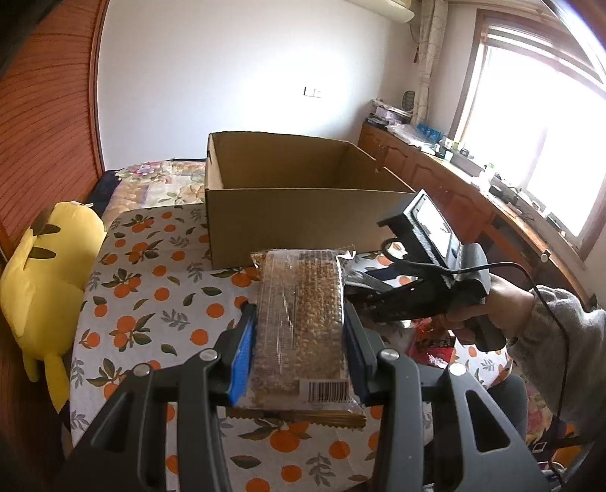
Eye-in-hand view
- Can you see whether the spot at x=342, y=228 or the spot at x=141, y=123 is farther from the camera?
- Probably the spot at x=141, y=123.
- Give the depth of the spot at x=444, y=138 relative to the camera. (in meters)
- The camera is 1.53 meters from the spot at x=444, y=138.
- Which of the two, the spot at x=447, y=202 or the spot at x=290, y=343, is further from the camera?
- The spot at x=447, y=202 is further away.
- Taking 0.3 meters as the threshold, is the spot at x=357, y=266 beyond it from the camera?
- yes
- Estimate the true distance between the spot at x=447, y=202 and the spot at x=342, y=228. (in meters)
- approx 1.40 meters
